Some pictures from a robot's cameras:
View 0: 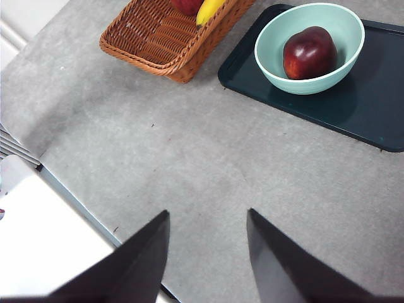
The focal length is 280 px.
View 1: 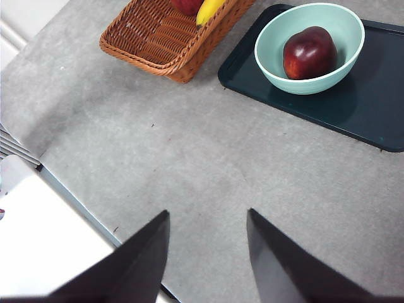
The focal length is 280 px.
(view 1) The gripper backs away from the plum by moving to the left.
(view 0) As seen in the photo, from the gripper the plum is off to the right.
